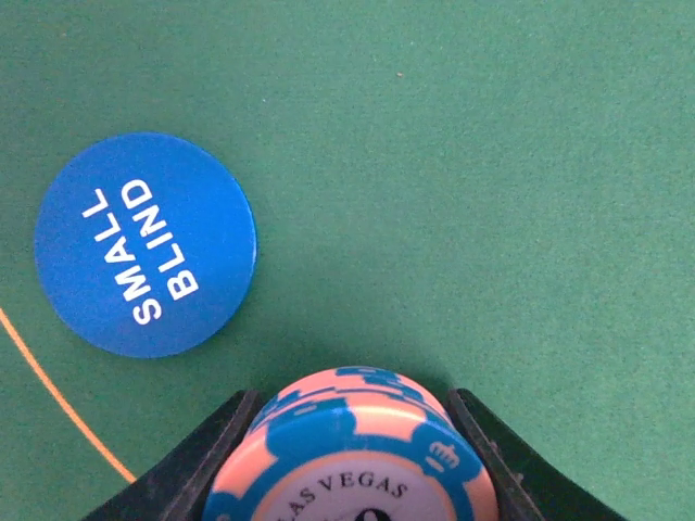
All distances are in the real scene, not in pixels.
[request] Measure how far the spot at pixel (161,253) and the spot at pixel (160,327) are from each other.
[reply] 0.016 m
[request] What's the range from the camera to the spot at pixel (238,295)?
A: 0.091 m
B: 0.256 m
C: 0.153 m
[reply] A
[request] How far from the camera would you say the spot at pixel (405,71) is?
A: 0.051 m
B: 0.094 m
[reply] B
